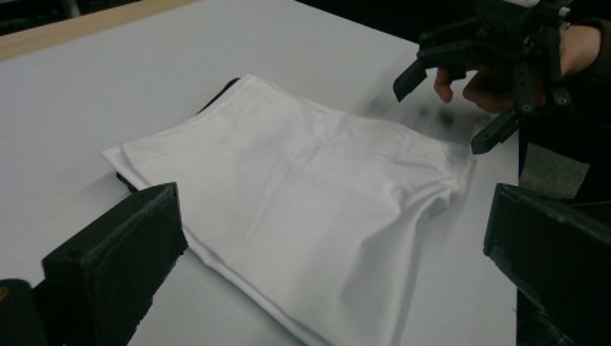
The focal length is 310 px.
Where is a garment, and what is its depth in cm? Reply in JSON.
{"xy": [303, 195], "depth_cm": 25.3}
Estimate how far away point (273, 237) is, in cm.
22.3
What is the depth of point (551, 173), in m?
1.34
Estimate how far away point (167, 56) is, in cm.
37.4
